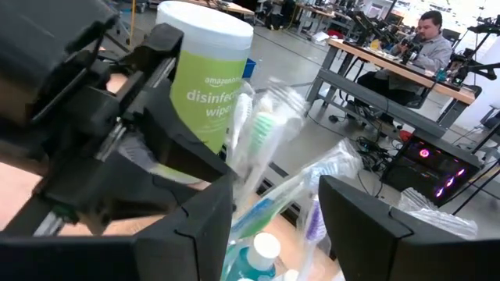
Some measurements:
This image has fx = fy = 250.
<question>what in-plane offset gets the end effector aligned with the white cap at <264, 249> in the wrist cam view
Roughly is fine. Spell it out.</question>
<answer>zero centimetres left, nine centimetres down</answer>
<question>How far ahead of the fingertips is the white cap at <264, 249>, measured along the gripper's pointing direction? Roughly is fine. Spell it out.</question>
<answer>five centimetres</answer>
